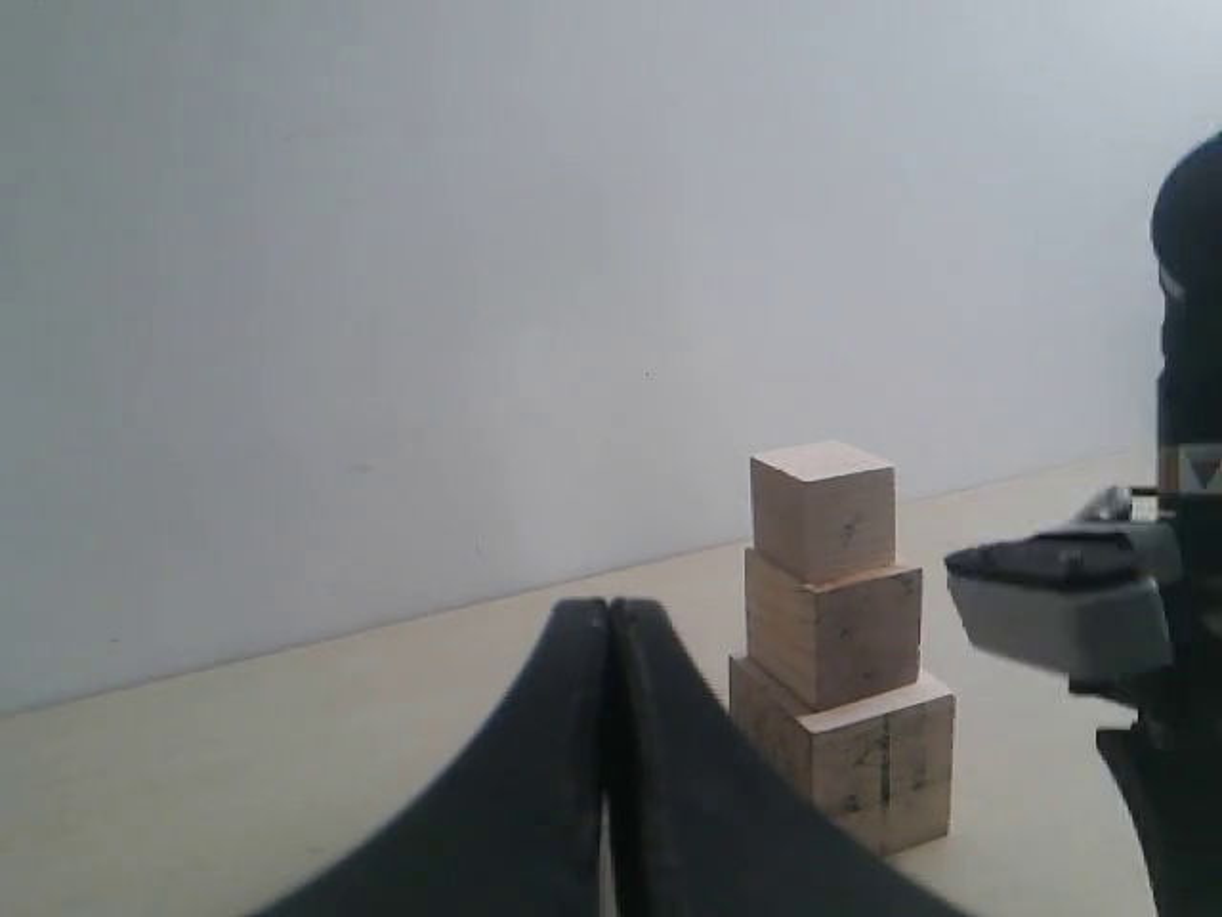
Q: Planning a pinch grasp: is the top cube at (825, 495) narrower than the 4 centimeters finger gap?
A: no
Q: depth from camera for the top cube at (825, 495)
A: 0.423 meters or so.
